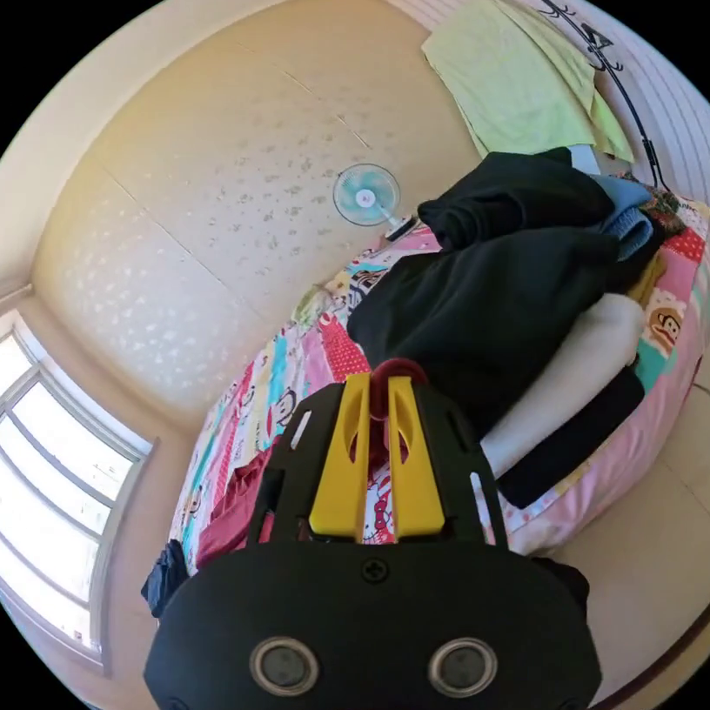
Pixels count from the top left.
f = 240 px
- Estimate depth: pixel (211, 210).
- 1.31m
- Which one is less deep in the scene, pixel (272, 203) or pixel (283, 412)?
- pixel (283, 412)
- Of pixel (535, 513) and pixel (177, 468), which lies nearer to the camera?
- pixel (535, 513)
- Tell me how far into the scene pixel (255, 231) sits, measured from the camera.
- 1.42m
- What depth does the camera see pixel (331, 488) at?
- 0.07m
